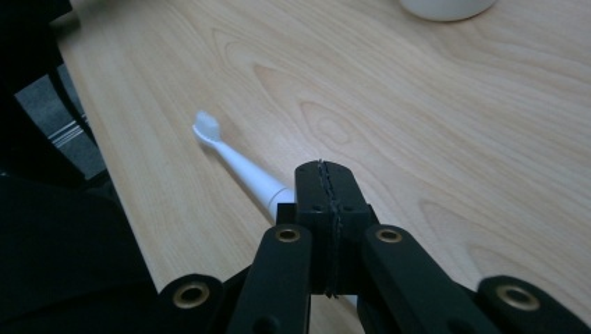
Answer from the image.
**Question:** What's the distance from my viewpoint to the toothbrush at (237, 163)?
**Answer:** 17.9 cm

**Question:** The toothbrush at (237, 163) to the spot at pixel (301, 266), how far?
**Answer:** 12.6 cm

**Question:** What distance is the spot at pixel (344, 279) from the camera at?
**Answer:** 8.0 cm

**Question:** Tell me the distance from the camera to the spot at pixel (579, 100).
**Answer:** 16.2 cm

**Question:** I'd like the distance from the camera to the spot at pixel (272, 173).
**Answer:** 17.9 cm

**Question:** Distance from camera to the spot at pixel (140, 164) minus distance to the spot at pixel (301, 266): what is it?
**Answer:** 14.3 cm

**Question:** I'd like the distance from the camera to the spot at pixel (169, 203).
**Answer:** 18.3 cm

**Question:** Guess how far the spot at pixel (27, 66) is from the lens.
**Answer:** 34.0 cm

